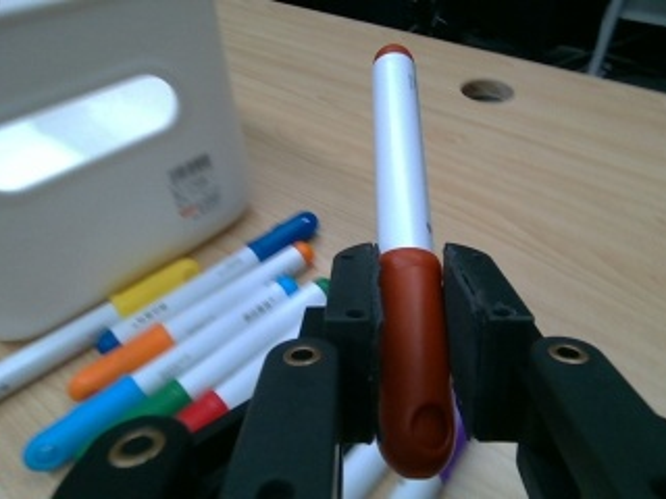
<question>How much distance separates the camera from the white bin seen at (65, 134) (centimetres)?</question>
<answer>Somewhere near 38.4cm.</answer>
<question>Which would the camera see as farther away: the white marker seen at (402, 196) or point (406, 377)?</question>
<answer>Probably the white marker seen at (402, 196).</answer>
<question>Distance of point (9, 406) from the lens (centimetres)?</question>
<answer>That's 22.2cm.</answer>
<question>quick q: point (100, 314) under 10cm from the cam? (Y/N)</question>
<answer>N.</answer>
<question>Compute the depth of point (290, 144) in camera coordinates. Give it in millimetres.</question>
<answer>That's 365mm.</answer>
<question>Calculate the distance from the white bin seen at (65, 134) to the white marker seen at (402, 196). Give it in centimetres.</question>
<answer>Close to 36.6cm.</answer>
